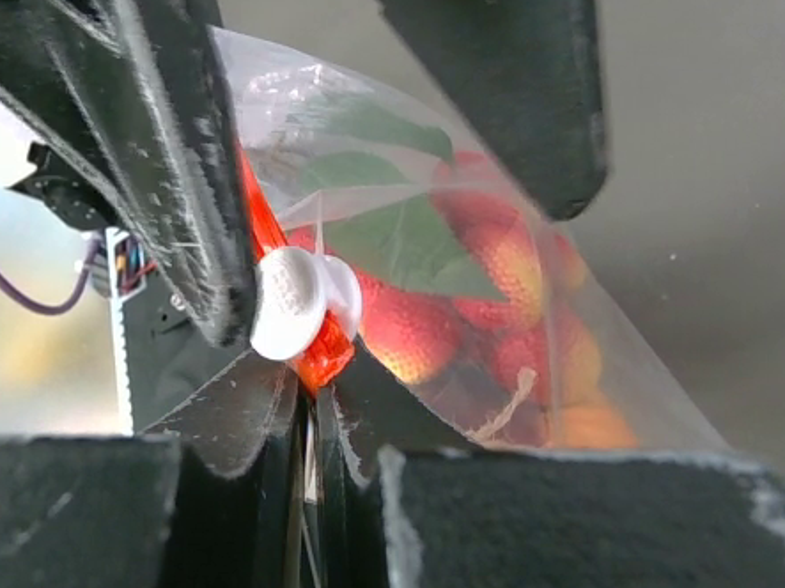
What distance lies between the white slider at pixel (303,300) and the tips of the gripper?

The separation between the fingertips and the white slider at pixel (303,300) measures 4.4 centimeters.

